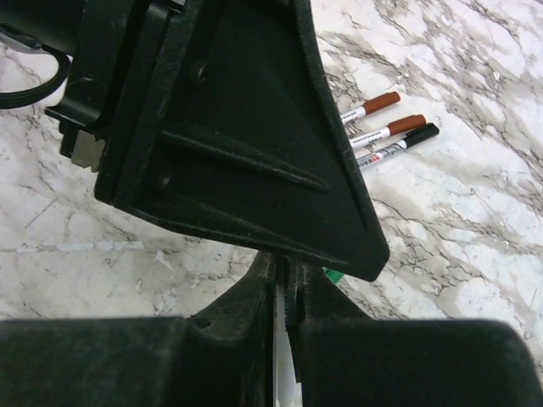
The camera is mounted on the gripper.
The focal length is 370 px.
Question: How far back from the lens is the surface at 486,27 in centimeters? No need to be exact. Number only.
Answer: 41

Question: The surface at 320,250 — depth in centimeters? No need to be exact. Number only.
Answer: 11

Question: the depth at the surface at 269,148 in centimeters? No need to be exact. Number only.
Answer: 10

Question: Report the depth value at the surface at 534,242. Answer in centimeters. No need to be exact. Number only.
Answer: 33

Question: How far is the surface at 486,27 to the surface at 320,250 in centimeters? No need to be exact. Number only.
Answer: 44

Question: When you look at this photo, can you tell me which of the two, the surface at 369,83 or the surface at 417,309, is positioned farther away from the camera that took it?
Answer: surface at 369,83

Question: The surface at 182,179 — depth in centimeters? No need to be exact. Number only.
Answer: 11

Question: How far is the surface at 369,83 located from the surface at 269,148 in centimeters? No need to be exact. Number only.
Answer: 30

